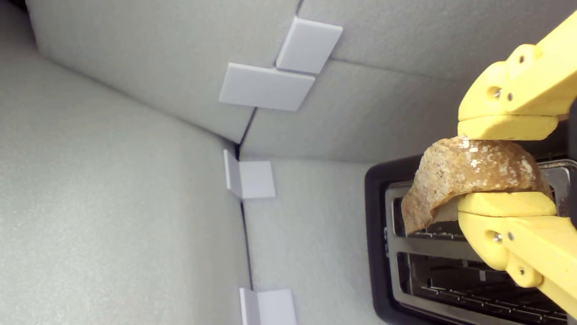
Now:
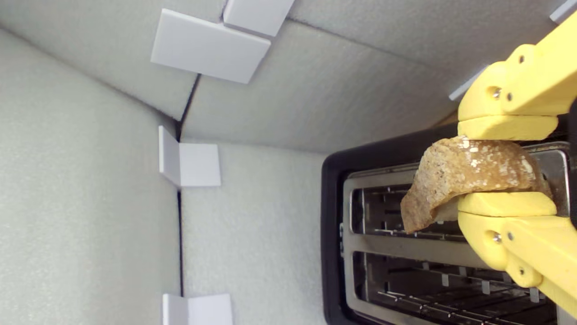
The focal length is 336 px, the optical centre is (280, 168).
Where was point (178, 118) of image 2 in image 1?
[238, 142]
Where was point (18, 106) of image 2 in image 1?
[129, 148]
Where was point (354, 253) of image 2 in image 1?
[398, 253]
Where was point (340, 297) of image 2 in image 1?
[387, 291]
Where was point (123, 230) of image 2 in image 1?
[207, 238]
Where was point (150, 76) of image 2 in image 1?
[218, 112]
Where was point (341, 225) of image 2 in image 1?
[385, 229]
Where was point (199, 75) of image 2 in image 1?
[256, 107]
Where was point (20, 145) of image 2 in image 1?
[135, 178]
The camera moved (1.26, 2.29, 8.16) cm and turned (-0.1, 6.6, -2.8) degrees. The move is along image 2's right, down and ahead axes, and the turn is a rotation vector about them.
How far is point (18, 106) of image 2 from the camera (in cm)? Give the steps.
Same point in image 1: (129, 148)
Lens distortion: small
Corrected for the turn = (129, 148) rotated by (0.1, -6.6, 2.8) degrees = (81, 137)
Disparity in x = 81 - 18 = 63 px
Pixels from centre = 81 - 280 = -199 px
Depth = (focal length * move right - pixels from centre * move ahead) / disparity = (336 * 1.26 - (-199) * 8.16) / 63 = (423.36 - (-1623.84)) / 63 = 2047.2 / 63 = 32.5 cm
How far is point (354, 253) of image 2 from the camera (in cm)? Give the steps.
Same point in image 1: (398, 253)
Lens distortion: small
Corrected for the turn = (398, 253) rotated by (0.1, -6.6, 2.8) degrees = (352, 254)
Disparity in x = 352 - 354 = -2 px, too small to triangulate
Depth ≈ 43.0 cm
